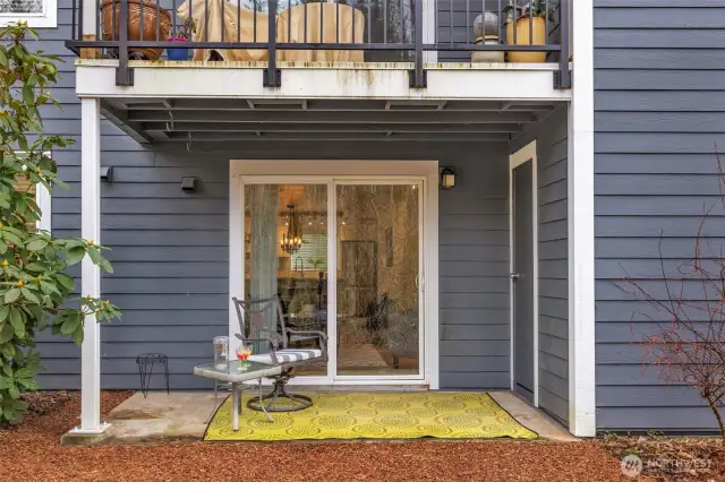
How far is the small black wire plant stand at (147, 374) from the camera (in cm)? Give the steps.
Edges: (145, 353), (145, 397)
Physical size ≈ 36.2 cm
Size in pixels = 397 - 353 = 44 px
Focal length ≈ 590 px
Distance from the camera = focal length × physical size / size in pixels = 590 × 36.2 / 44 = 485.4 cm
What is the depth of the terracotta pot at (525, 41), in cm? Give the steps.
Edges: (525, 16), (525, 62)
Physical size ≈ 31.1 cm
Size in pixels = 62 - 16 = 46 px
Distance from the camera = focal length × physical size / size in pixels = 590 × 31.1 / 46 = 398.9 cm
